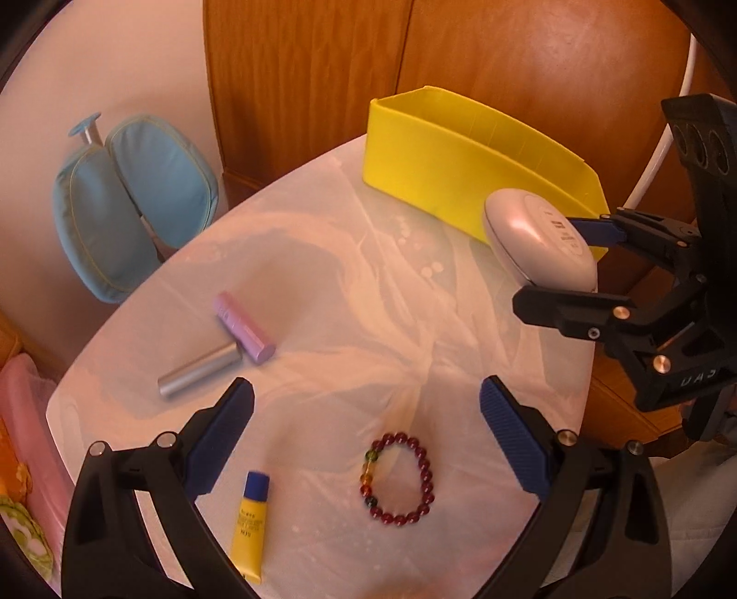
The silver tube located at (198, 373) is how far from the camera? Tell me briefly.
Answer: 8 inches.
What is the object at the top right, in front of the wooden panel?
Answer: It is a yellow open-topped plastic bin.
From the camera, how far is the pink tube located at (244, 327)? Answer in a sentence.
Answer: It's 9 inches away.
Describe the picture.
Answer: Black grippers with blue pads reach over a pale covered table holding a yellow bin, a beaded bracelet, a yellow tube with a blue cap, and a pink and a silver cylinder, while one gripper holds a rounded whitish object and a blue chair back stands behind.
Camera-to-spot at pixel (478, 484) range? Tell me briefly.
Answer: 7 inches or so.
